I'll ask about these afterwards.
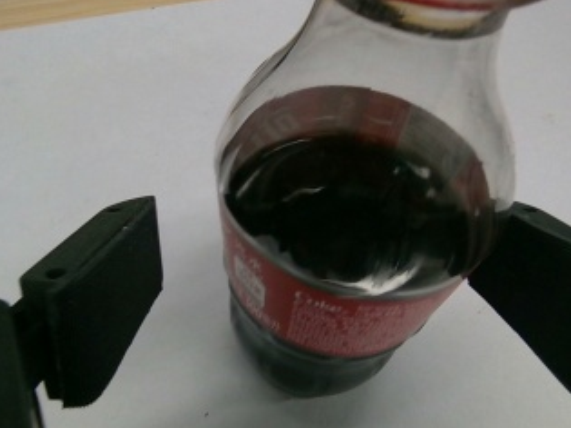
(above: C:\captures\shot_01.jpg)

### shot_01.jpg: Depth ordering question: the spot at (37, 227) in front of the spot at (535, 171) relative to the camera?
Yes

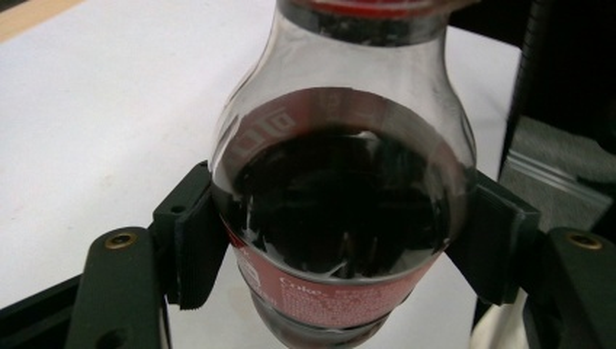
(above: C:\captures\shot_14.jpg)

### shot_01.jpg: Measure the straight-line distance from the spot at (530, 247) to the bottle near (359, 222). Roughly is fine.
About 4 centimeters

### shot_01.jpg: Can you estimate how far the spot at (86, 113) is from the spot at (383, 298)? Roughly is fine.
About 22 centimeters

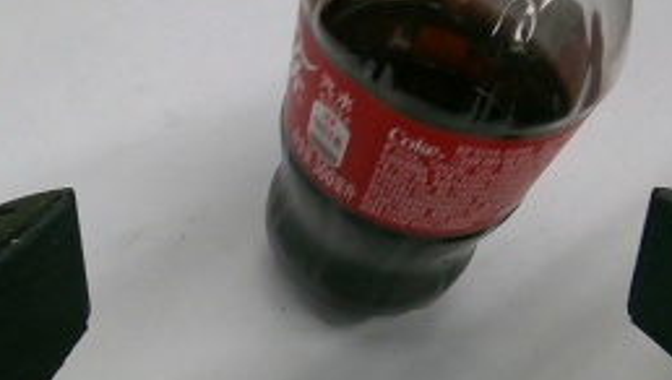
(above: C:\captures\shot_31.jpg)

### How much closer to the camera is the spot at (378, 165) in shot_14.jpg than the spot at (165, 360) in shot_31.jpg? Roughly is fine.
10 centimeters

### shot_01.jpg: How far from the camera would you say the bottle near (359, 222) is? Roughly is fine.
About 8 centimeters

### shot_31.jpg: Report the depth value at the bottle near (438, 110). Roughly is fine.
About 12 centimeters

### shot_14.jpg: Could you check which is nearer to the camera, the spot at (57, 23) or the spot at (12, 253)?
The spot at (12, 253)

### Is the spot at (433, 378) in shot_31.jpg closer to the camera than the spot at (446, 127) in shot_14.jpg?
No

